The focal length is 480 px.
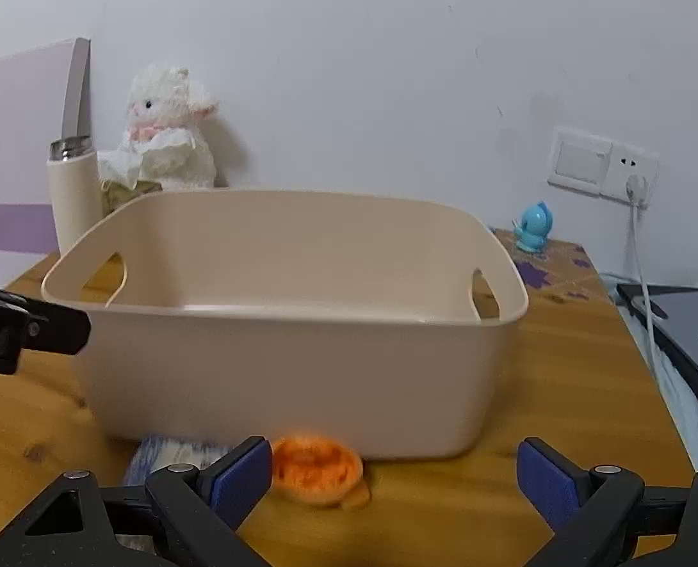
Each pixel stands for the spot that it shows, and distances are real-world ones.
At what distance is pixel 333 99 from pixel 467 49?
0.689 ft

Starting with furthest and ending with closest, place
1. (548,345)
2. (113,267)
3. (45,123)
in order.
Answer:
(45,123), (113,267), (548,345)

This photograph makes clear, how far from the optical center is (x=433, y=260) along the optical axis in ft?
1.398

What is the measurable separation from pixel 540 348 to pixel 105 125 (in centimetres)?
79.9

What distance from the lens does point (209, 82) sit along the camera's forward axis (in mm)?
701

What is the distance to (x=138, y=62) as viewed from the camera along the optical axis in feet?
2.294

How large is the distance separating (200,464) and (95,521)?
0.706ft

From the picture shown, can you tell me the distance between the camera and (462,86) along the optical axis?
2.102ft

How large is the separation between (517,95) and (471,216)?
0.355 meters

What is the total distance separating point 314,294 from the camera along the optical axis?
45.2 cm

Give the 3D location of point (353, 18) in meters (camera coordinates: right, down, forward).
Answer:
(-0.004, -0.388, 0.622)

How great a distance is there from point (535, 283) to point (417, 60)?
36.0cm

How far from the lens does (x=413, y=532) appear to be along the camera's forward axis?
9.97 inches

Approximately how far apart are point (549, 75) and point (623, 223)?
10.59 inches

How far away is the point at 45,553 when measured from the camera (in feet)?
0.178

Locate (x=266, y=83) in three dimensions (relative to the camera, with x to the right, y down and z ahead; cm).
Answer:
(-13.3, -31.1, 68.9)

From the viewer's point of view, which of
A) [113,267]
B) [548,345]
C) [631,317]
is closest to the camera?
[548,345]

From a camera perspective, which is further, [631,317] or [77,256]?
[631,317]

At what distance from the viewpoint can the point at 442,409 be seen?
0.267m

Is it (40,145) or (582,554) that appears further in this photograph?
(40,145)

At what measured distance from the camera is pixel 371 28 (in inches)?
24.57

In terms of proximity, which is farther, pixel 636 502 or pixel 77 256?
pixel 77 256

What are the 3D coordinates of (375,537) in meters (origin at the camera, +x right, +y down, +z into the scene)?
(0.013, 0.147, 0.250)
